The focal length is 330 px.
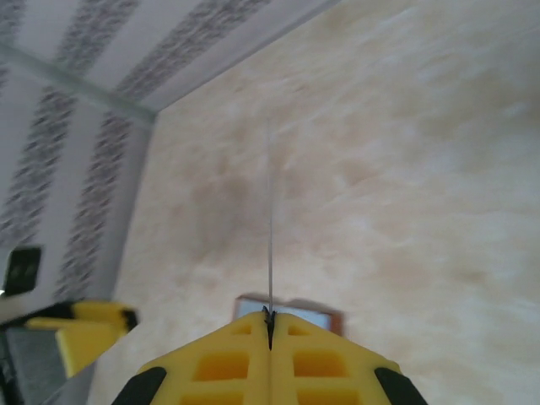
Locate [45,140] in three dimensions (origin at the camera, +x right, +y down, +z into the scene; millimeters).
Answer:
(-503, -147, 738)

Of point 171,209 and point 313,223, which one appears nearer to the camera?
point 313,223

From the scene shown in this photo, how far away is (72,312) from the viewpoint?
1.003ft

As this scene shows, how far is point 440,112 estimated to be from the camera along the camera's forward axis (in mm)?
293

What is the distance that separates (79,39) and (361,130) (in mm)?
601

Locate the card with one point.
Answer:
(270, 219)

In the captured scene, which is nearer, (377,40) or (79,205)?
(377,40)

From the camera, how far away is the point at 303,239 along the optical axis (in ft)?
1.226

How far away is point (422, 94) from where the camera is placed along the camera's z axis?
0.310m

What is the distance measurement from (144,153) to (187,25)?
1.351 feet

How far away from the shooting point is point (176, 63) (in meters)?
0.671

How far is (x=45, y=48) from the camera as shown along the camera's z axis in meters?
0.683

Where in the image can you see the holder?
(316, 317)

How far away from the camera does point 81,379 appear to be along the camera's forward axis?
2.427 feet

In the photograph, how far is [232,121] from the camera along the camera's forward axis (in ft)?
1.820

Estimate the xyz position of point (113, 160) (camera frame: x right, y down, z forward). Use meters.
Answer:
(-0.396, -0.115, 0.834)

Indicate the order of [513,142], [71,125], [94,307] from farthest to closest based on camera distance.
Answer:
[71,125] → [94,307] → [513,142]

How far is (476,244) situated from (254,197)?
27.9 centimetres

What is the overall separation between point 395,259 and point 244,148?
0.296 meters
